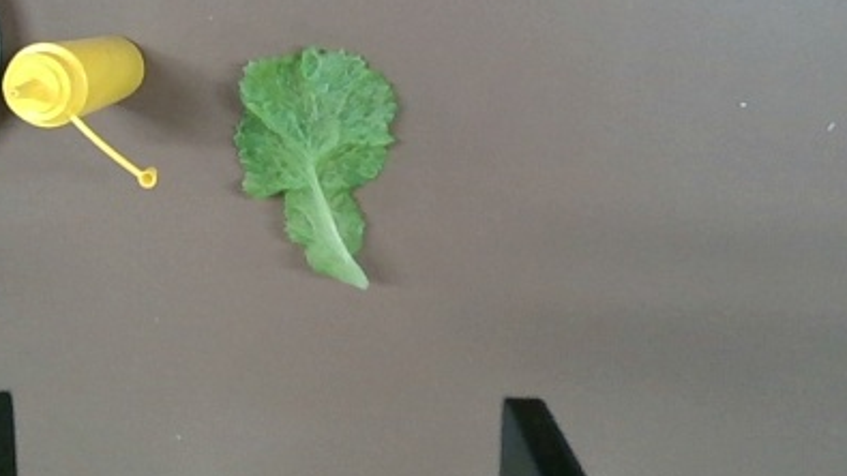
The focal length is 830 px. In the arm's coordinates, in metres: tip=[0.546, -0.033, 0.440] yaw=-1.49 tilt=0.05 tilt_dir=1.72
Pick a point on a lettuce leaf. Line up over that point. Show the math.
Lettuce leaf: at (311, 138)
Spot straight below the gripper: (328, 127)
Offset right in the picture ≈ -0.012 m
Offset up in the picture ≈ -0.007 m
Picture right, in the arm's axes = (cos(yaw), sin(yaw)) = (cos(-1.49), sin(-1.49)) = (0.081, -0.997)
Picture up, in the arm's axes = (-sin(yaw), cos(yaw)) = (0.997, 0.081)
Move = offset right · picture right + offset up · picture up = -0.012 · (0.081, -0.997) + (-0.007) · (0.997, 0.081) = (-0.008, 0.011) m
New position = tip + move = (0.546, -0.033) + (-0.008, 0.011) = (0.538, -0.022) m
Distance to move = √((-0.008)² + 0.011²) = 0.014 m
Lined up before moving (within 0.02 m)? 0.014 < 0.02, so yes
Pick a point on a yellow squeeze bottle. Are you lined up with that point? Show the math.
Yellow squeeze bottle: at (65, 80)
Spot straight below the gripper: (328, 127)
Offset right in the picture ≈ -0.145 m
Offset up in the picture ≈ 0.044 m
Picture right, in the arm's axes = (cos(yaw), sin(yaw)) = (cos(-1.49), sin(-1.49)) = (0.081, -0.997)
Picture up, in the arm's axes = (-sin(yaw), cos(yaw)) = (0.997, 0.081)
Move = offset right · picture right + offset up · picture up = -0.145 · (0.081, -0.997) + 0.044 · (0.997, 0.081) = (0.032, 0.148) m
New position = tip + move = (0.546, -0.033) + (0.032, 0.148) = (0.578, 0.115) m
Distance to move = √(0.032² + 0.148²) = 0.151 m
Lined up (within 0.02 m)? 0.151 ≥ 0.02, so no
